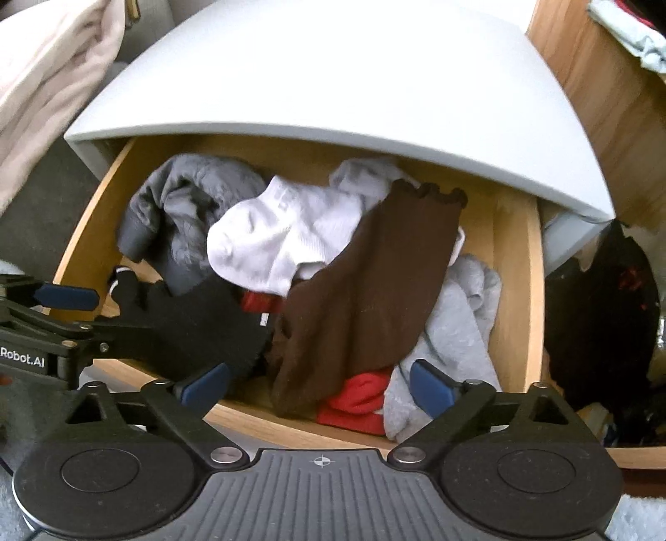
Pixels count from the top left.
pixel of the white sock: (283, 237)
wooden drawer in frame: yes
red garment pixel: (358, 400)
